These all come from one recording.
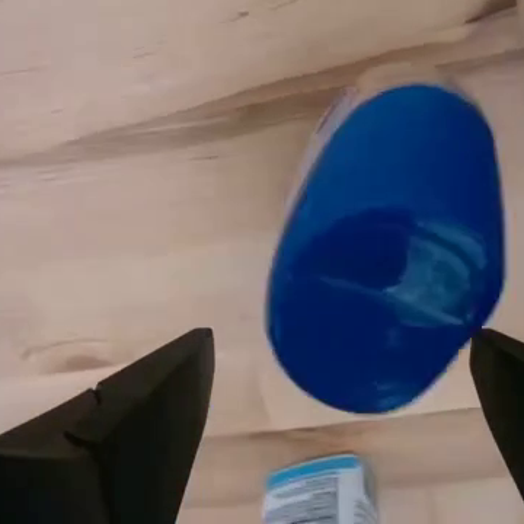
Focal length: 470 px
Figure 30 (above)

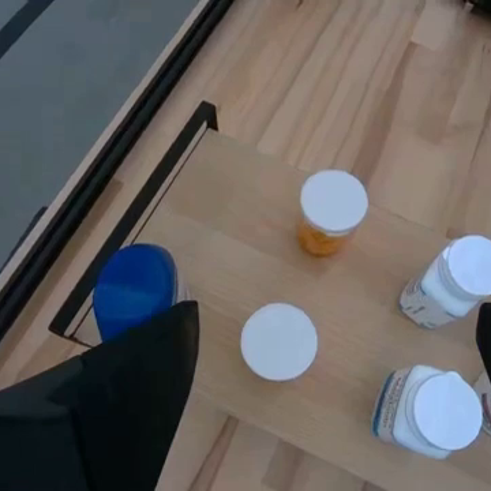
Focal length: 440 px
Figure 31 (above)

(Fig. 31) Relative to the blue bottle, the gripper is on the right.
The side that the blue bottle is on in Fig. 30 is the right.
